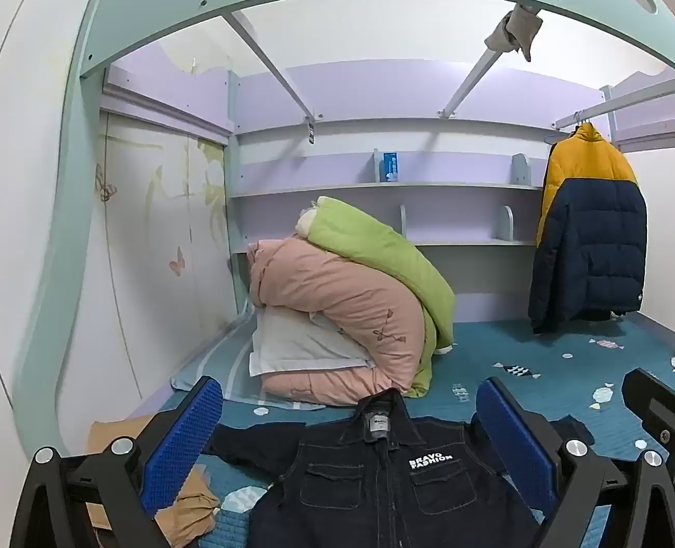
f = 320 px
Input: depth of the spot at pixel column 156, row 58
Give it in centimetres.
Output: Close to 68.8 centimetres.
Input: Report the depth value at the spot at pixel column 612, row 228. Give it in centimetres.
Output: 87.6 centimetres from the camera.
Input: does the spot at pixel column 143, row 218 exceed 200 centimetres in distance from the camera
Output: no
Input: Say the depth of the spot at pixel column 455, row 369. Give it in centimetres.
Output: 101.1 centimetres or so.
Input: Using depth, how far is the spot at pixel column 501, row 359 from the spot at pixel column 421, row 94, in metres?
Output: Roughly 1.135 metres in a straight line.
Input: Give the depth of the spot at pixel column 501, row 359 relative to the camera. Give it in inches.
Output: Its depth is about 40.6 inches.
